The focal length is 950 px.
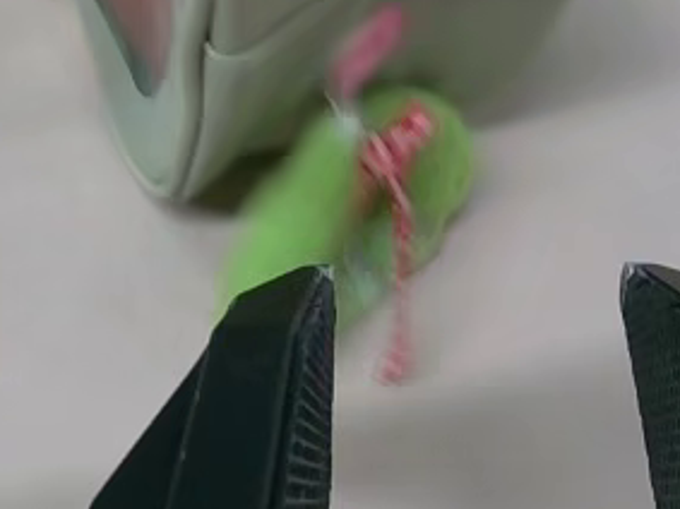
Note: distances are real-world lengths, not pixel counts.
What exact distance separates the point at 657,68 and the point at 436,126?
0.333 feet

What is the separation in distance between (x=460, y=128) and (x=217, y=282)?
6.5cm

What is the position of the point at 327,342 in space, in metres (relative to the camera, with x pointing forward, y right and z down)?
(0.100, -0.001, 0.009)

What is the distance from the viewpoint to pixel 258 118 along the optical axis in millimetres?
198

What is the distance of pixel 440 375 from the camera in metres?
0.20

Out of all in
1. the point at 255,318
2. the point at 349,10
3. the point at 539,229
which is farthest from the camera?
the point at 539,229

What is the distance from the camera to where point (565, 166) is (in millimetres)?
244

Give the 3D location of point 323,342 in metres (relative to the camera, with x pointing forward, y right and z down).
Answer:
(0.096, -0.002, 0.009)

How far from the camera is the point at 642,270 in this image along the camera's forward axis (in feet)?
0.34

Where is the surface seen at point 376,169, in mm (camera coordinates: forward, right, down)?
(199, 8, -18)

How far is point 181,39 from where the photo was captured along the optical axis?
0.18m

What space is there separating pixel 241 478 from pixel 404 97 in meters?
0.15

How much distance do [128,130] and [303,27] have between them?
0.227 feet

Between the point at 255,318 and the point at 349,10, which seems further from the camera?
the point at 349,10

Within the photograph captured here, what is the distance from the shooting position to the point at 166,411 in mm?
74

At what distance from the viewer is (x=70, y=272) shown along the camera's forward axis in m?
0.22

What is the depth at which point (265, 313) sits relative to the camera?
84 millimetres

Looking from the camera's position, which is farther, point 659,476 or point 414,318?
point 414,318

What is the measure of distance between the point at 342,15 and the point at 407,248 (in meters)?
0.06

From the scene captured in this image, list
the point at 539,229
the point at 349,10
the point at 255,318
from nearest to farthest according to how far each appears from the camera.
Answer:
the point at 255,318
the point at 349,10
the point at 539,229

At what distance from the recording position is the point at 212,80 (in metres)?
0.18

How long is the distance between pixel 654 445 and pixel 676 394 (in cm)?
1.1
